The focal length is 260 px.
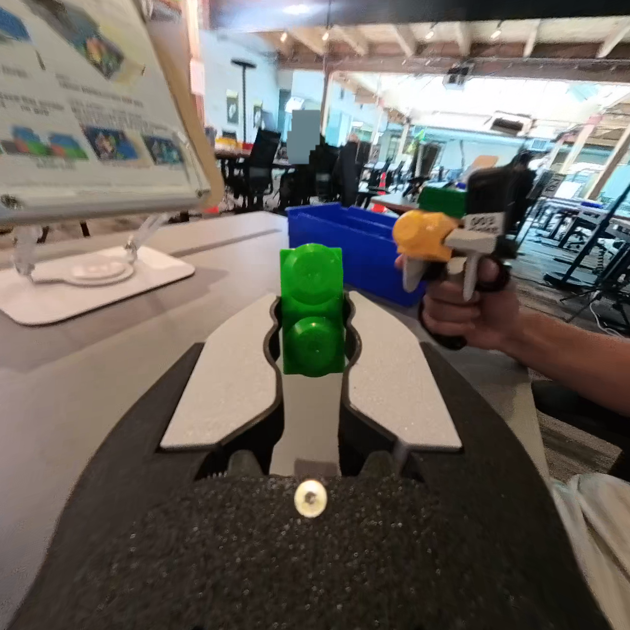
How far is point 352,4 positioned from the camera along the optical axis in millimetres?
3435

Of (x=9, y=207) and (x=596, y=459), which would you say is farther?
(x=596, y=459)

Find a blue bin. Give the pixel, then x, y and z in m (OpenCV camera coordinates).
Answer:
[344,238], at (0.051, -0.132, 0.456)

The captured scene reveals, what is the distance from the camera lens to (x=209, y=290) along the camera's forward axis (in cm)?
40.7

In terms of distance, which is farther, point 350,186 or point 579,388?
point 350,186

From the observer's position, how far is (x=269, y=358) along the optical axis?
0.287 feet

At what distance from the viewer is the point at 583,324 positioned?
2262 mm

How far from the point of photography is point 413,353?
8.8cm

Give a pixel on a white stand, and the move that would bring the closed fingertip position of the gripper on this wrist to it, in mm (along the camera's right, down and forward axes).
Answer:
(88, 279), offset (-312, -39, 222)

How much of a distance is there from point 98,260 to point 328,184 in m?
3.95

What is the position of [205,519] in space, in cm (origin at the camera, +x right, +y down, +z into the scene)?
(-1.9, 3.6, 4.6)

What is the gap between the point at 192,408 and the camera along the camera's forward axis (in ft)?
0.23

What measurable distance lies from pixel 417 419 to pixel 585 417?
45.5 cm

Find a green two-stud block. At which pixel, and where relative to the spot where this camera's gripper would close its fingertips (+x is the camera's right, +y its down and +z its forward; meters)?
(311, 311), offset (-0.001, 0.008, -0.025)

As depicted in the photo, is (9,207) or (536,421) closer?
(9,207)

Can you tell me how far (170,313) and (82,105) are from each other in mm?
236

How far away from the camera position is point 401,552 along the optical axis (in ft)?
0.14

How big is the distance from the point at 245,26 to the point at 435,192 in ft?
16.53

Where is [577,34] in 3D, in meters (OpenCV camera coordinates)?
(4.282, -4.582, 4.315)

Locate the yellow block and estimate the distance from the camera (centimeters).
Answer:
(420, 235), 20.3 centimeters

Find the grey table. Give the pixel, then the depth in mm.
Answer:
(85, 374), 244 mm

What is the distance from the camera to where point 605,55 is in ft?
14.54
